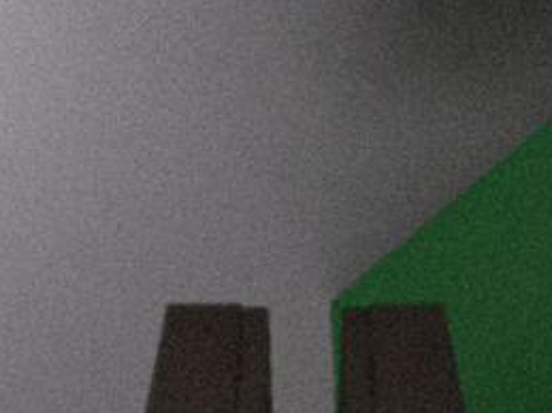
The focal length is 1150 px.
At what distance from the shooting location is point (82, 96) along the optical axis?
113 millimetres

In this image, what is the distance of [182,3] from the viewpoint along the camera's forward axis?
0.349ft

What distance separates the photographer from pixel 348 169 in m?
0.12

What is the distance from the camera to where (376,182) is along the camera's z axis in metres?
0.12

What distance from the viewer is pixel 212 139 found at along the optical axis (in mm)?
116
